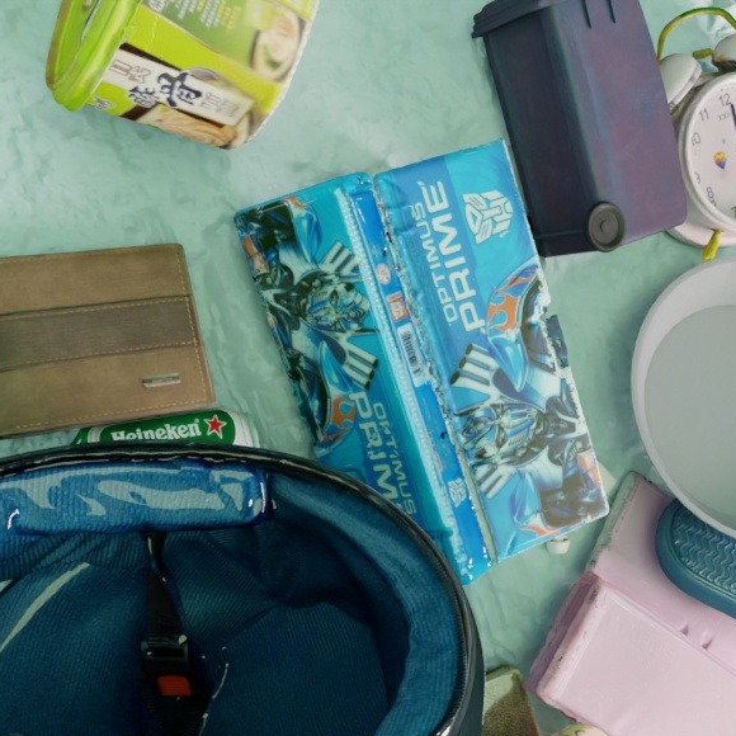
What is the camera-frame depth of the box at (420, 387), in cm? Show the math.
Edge pixels: (355, 172), (479, 575)
Actual span across the line of sight ≈ 24.7 cm
Span in pixels = √((479 - 355)² + (575 - 172)²) = 422 px
Focal length ≈ 1160 px
Distance = focal length · actual span / span in pixels = 1160 · 24.7 / 422 = 67.9 cm
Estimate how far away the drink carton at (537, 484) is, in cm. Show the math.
Edge pixels: (482, 505), (600, 469)
Actual span across the line of sight ≈ 8.1 cm
Span in pixels = √((600 - 482)² + (505 - 469)²) = 123 px
Distance = focal length · actual span / span in pixels = 1160 · 8.1 / 123 = 76.4 cm
